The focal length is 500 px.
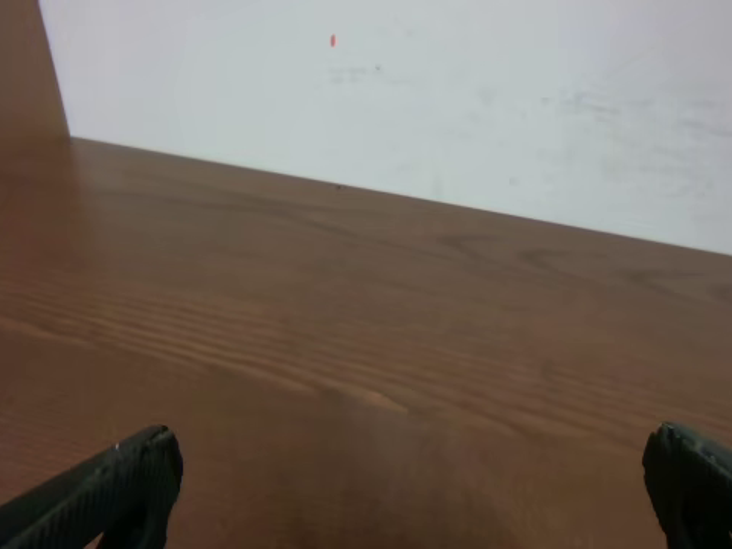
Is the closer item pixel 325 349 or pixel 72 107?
pixel 325 349

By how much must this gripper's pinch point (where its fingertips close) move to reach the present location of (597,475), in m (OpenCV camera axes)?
(0.132, 0.089, 0.193)

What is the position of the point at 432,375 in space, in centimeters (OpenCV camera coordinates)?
(4.9, 7.3, 35.4)

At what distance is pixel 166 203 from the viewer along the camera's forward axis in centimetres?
55.1

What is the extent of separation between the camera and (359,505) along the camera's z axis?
26.6 centimetres

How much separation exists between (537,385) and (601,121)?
33.1 centimetres

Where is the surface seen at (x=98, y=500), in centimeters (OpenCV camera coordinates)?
(-3.9, 3.3, 7.6)

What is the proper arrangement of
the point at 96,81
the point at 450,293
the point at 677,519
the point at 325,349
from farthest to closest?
1. the point at 96,81
2. the point at 450,293
3. the point at 325,349
4. the point at 677,519

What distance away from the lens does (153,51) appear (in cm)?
60.6

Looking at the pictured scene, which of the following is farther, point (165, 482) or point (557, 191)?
point (557, 191)

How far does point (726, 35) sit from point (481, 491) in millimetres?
497

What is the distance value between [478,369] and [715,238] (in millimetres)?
407

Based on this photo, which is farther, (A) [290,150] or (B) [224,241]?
(A) [290,150]

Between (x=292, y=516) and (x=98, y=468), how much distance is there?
0.21m

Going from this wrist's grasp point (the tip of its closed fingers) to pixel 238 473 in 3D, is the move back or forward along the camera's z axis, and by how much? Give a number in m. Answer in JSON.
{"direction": "forward", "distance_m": 0.185}

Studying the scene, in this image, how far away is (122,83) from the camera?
636 millimetres

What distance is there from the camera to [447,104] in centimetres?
55.2

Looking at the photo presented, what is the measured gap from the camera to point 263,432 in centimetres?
30.5

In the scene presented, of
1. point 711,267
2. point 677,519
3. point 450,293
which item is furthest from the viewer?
point 711,267

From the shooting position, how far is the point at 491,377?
1.166ft

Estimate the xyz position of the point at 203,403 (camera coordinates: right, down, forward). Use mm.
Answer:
(-101, 81, 321)

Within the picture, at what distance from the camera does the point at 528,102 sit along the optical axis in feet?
1.74

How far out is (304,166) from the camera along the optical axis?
63.3cm

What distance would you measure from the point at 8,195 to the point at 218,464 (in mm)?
422

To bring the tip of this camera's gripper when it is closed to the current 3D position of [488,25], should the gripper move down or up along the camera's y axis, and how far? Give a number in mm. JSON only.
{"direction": "up", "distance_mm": 292}

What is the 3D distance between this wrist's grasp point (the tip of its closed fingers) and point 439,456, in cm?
21.7

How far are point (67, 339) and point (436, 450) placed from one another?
0.26m
